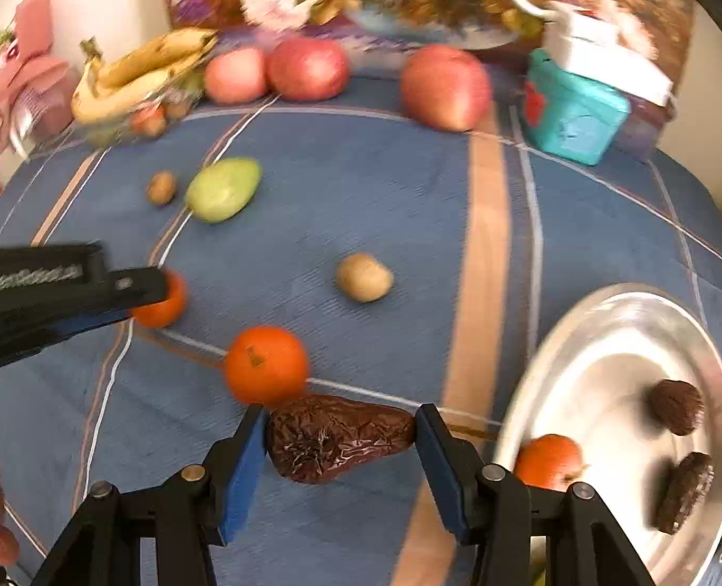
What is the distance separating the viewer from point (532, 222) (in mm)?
189

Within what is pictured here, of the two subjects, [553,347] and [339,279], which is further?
[339,279]

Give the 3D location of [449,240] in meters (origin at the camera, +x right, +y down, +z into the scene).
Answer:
(0.052, -0.031, 0.185)

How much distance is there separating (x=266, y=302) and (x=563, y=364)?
165mm

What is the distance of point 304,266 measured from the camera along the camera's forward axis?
7.24 inches

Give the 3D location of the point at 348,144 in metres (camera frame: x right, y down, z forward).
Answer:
(-0.008, -0.114, 0.230)

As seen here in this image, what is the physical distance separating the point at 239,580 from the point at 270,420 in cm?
10.1

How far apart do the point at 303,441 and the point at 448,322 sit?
0.098m

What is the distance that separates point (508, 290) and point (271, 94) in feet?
0.969

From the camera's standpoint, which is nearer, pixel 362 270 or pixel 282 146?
pixel 362 270

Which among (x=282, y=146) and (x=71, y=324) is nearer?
(x=71, y=324)

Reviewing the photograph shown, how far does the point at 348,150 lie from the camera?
22.6cm

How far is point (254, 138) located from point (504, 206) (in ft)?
0.663

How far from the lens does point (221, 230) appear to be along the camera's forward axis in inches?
7.90

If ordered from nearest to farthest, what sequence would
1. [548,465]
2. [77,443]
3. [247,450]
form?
[247,450] → [548,465] → [77,443]

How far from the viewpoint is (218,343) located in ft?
0.542

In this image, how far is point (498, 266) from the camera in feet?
0.577

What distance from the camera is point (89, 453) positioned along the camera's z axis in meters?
0.132

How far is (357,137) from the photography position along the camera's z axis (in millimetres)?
234

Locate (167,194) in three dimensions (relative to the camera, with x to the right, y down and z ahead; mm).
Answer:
(-147, -81, 211)

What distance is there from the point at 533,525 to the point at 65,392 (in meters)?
0.272

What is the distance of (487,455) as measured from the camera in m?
0.135

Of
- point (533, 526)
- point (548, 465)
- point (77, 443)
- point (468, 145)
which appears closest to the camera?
point (533, 526)
